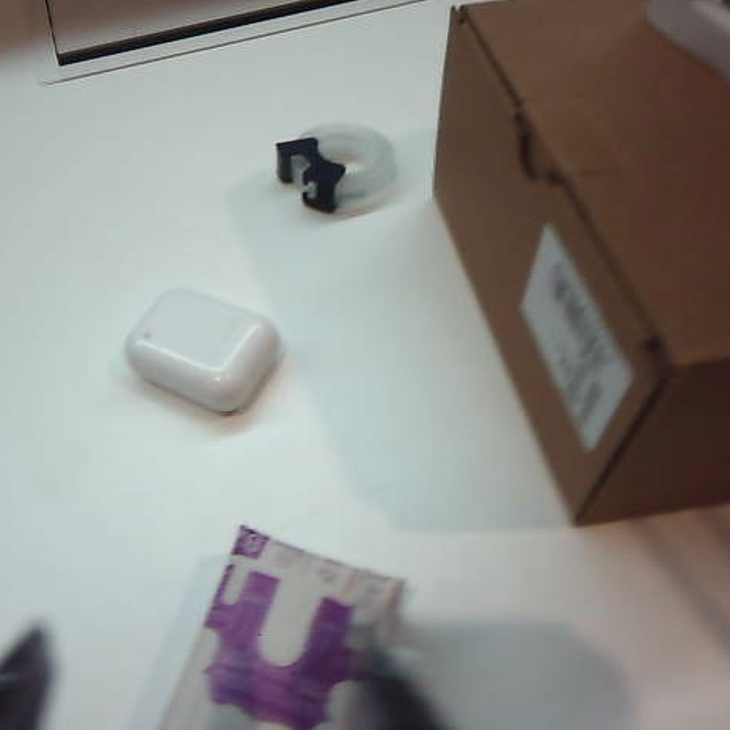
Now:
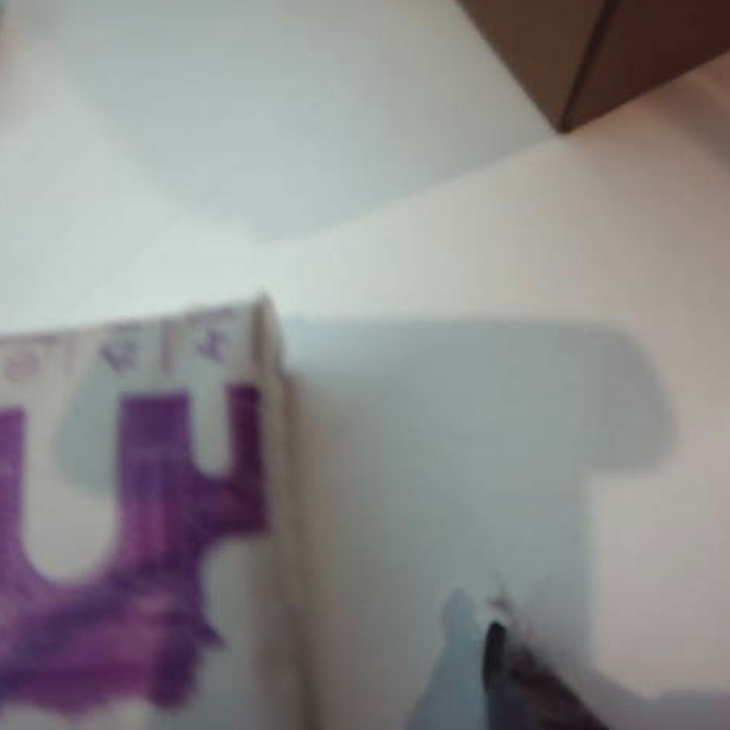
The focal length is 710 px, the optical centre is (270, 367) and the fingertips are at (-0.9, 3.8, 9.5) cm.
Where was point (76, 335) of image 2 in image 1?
[312, 557]
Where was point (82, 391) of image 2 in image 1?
[305, 586]
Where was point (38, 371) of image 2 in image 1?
[290, 565]
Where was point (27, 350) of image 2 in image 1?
[288, 553]
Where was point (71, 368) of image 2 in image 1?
[305, 571]
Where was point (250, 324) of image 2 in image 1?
[393, 590]
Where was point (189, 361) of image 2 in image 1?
[357, 589]
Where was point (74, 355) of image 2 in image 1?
[308, 566]
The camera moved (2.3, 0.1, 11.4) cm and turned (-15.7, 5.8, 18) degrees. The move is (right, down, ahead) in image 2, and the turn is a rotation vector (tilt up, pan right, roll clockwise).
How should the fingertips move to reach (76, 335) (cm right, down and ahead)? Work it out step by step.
Same point in image 1: (312, 557)
Lens distortion: small
With the camera's turn undone = (312, 557) rotated by (15.7, -5.8, -18) degrees = (265, 350)
Shift in x = 265 - 76 = 189 px
Pixels from centre = 265 - 270 = -5 px
Depth = (focal length × move right - pixels from centre × move ahead) / shift = (710 × 2.3 - (-5) × 11.4) / 189 = (1633 - (-57)) / 189 = 1690 / 189 = 8.9 cm
Right of the camera = (x - centre x) × depth / focal length = (76 - 270) × 8.9 / 710 = -2.4 cm
Down from the camera = (y - centre y) × depth / focal length = (335 - 367) × 8.9 / 710 = -0.4 cm
Offset = (right, down, depth) - fingertips = (-2.4, -0.4, 8.9) - (-0.9, 3.8, 9.5) = (-1.5, -4.2, -0.6) cm
Would the fingertips close on that exact spot? no
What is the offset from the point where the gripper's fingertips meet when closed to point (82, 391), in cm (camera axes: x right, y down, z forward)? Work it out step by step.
Same point in image 1: (305, 586)
Lens distortion: small
With the camera's turn undone = (305, 586) rotated by (15.7, -5.8, -18) degrees = (267, 378)
Shift in x = 267 - 82 = 185 px
Pixels from centre = 267 - 270 = -3 px
Depth = (focal length × move right - pixels from centre × move ahead) / shift = (710 × 2.3 - (-3) × 11.4) / 185 = (1633 - (-34.2)) / 185 = 1667.2 / 185 = 9.0 cm
Right of the camera = (x - centre x) × depth / focal length = (82 - 270) × 9.0 / 710 = -2.4 cm
Down from the camera = (y - centre y) × depth / focal length = (391 - 367) × 9.0 / 710 = 0.3 cm
Offset = (right, down, depth) - fingertips = (-2.4, 0.3, 9.0) - (-0.9, 3.8, 9.5) = (-1.5, -3.5, -0.5) cm
Would the fingertips close on that exact spot? no
